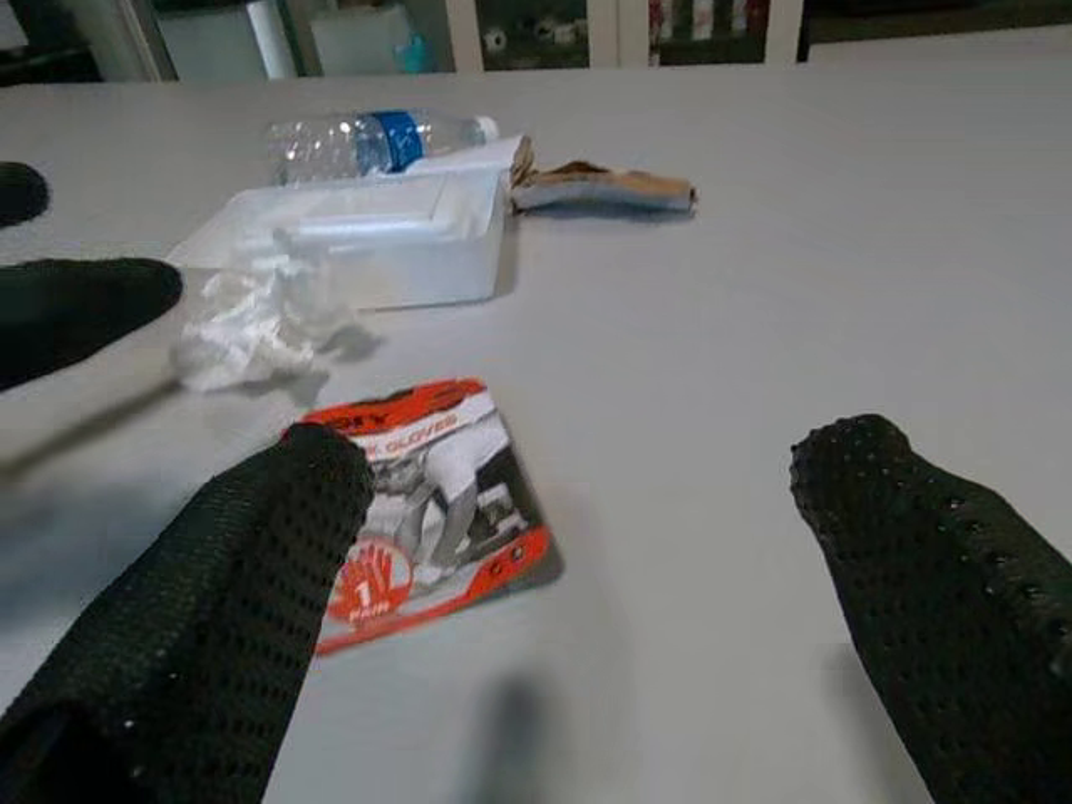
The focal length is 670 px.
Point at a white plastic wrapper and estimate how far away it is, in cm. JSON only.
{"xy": [258, 325], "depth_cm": 27.2}
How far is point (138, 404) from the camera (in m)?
0.268
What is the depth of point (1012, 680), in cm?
6.0
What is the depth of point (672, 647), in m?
0.160
